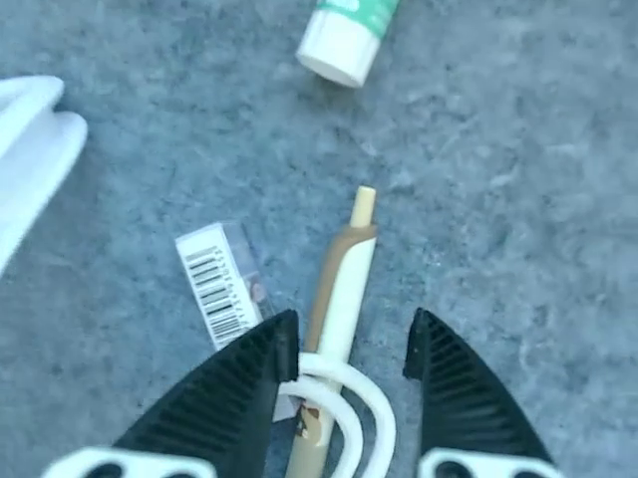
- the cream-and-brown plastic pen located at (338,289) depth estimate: 13 cm
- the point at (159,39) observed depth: 14 cm
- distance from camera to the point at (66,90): 15 cm
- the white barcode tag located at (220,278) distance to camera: 13 cm
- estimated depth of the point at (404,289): 13 cm
